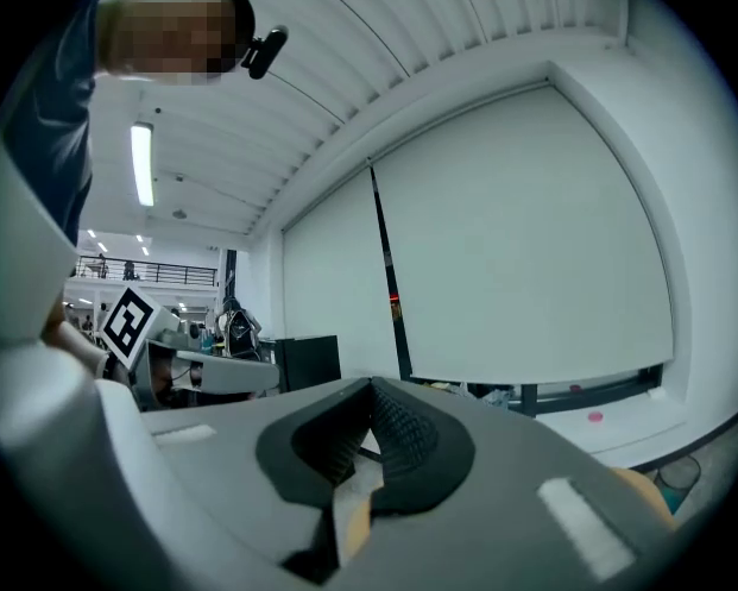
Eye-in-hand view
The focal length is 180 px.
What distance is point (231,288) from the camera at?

approx. 194.6 in

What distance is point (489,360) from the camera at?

approx. 35.0 in

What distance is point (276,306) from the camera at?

approx. 89.6 in

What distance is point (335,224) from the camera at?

approx. 66.2 in

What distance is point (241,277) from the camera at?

approx. 126.4 in

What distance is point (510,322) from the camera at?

approx. 32.0 in

